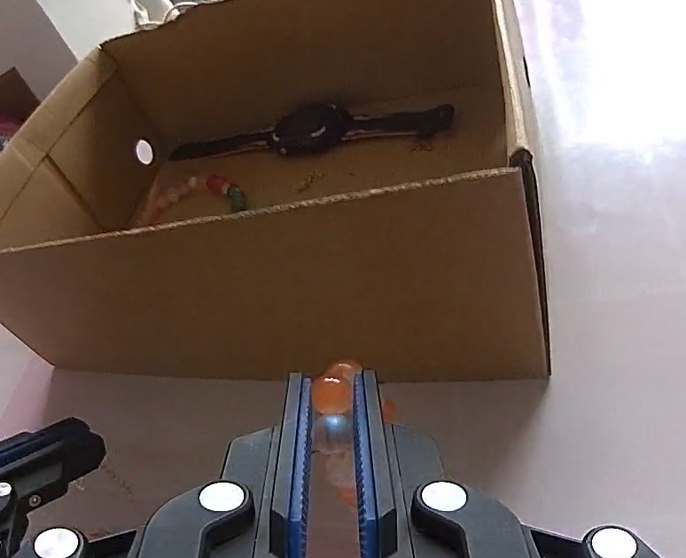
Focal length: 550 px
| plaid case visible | no |
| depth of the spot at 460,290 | 173 mm |
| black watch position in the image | 316,129 |
